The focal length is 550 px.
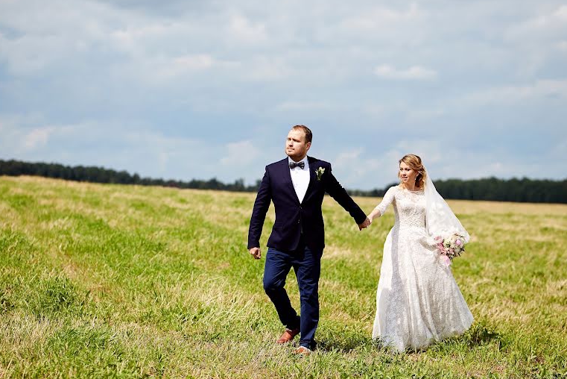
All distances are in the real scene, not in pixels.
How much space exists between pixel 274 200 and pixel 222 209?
16880mm

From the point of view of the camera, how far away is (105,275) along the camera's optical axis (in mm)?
9911

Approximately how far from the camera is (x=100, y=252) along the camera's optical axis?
1166cm

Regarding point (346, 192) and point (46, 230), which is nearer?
point (346, 192)

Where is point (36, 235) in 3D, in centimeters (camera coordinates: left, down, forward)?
(566, 106, 1276)

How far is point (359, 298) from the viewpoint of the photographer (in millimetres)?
10036

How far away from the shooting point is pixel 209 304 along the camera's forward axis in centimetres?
828

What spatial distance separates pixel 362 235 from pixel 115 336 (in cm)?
1400

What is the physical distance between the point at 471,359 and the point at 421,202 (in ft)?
7.23

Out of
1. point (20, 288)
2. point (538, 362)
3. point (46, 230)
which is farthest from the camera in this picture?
point (46, 230)

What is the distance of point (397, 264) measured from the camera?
25.1ft

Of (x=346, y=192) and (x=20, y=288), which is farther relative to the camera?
(x=20, y=288)

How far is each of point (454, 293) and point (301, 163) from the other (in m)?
3.07

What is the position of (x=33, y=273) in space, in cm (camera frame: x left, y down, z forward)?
(425, 143, 945)

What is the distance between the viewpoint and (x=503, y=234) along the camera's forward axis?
22.8 metres

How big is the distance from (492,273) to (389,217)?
45.8 feet

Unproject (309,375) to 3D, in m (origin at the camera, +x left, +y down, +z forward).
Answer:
(-0.27, 1.90, 5.56)

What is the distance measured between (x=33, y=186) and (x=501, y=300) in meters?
22.4

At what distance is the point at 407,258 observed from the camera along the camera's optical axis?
7598 millimetres

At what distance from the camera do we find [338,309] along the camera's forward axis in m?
9.32

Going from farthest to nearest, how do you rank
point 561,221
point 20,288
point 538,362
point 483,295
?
point 561,221
point 483,295
point 20,288
point 538,362

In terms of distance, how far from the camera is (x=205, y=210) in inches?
876

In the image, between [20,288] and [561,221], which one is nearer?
[20,288]
